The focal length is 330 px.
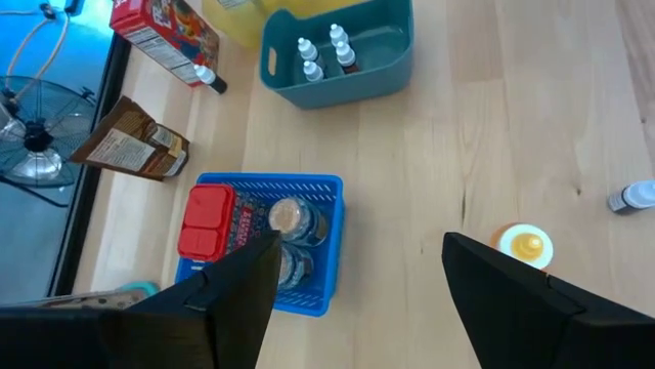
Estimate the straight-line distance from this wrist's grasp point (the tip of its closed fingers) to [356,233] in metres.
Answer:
0.211

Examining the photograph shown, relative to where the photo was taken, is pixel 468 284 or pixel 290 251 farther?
pixel 290 251

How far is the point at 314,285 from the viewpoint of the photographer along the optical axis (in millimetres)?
314

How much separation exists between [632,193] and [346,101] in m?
0.254

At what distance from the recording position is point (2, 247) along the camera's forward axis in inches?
72.90

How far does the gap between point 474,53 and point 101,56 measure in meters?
2.485

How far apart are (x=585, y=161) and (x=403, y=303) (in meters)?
0.192

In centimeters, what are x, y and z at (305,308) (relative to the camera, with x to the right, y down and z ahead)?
(-2.0, 9.3, 25.7)

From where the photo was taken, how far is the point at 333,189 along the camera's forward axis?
28.8cm

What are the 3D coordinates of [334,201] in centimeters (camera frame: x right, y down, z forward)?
(0.3, 1.3, 31.3)

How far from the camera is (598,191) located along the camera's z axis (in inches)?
10.29

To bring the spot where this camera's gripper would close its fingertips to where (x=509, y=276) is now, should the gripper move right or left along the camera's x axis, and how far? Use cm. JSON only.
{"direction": "right", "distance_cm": 3.0}

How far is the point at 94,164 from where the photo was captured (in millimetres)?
337

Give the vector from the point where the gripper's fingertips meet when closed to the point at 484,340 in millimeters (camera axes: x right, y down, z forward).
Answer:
(28, 19, -28)

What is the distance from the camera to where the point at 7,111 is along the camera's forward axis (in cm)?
136.1

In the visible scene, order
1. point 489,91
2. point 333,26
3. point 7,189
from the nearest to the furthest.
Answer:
1. point 489,91
2. point 333,26
3. point 7,189

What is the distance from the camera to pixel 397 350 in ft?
0.917

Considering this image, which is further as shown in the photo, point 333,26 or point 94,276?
point 94,276

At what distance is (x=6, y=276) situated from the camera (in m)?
1.775

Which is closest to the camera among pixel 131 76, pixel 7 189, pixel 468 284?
pixel 468 284

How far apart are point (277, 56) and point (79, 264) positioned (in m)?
0.376

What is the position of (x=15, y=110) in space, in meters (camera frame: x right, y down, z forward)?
(-1.347, -0.331, 1.404)

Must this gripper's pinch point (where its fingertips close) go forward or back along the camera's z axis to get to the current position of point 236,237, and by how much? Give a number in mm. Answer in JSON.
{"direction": "forward", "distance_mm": 176}

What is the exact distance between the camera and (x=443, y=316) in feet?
0.902

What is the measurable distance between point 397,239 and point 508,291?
23.5cm

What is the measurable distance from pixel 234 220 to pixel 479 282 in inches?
9.13

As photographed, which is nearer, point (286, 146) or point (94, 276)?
point (286, 146)
